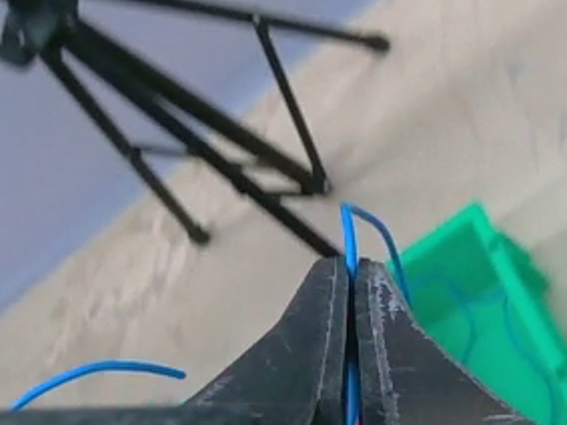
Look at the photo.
**Question:** Where along the depth axis is the spot at (325,129), counting from the camera in m? Answer in JSON.
**Answer:** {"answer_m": 0.716}

**Question:** Of the two, the spot at (229,69) and the spot at (431,211), which is closest to the camera? Answer in JSON.
**Answer:** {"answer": "spot at (431,211)"}

**Question:** Find the real distance, not the image one, between the spot at (459,395) and the spot at (499,99). [m] Answer in JSON.
**Answer:** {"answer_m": 0.546}

**Question:** What is the depth value of the spot at (85,391) in m? Answer in JSON.
**Answer:** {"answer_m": 0.801}

**Question:** Of the spot at (459,395) and the spot at (57,311), which has the smaller depth? Answer in JSON.
**Answer:** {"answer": "spot at (459,395)"}

**Question:** please estimate depth for the spot at (499,99)
[m] Answer in JSON.
**Answer:** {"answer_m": 0.597}

**Question:** From the spot at (57,311), how far is the spot at (325,129) in m? Answer in JSON.
**Answer:** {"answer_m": 0.380}

**Question:** Can you measure the spot at (431,211) to the spot at (229,69) in m? Answer in JSON.
**Answer:** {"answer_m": 0.314}

